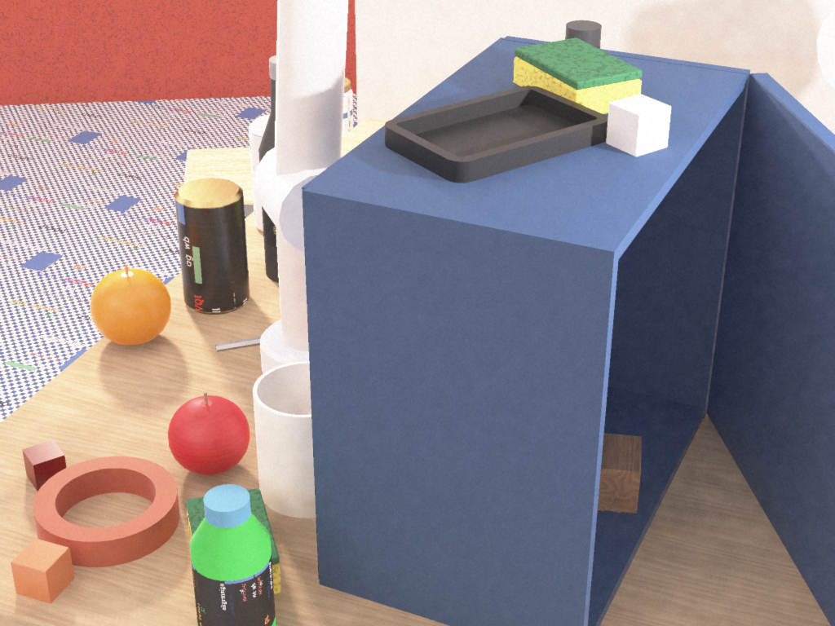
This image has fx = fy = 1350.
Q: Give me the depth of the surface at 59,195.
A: 148.7 inches
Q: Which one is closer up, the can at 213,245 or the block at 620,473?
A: the block
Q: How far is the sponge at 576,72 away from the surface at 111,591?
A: 19.6 inches
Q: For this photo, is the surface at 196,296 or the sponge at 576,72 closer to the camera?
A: the sponge at 576,72
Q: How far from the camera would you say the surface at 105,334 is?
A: 49.6 inches
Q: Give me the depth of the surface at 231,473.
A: 43.4 inches
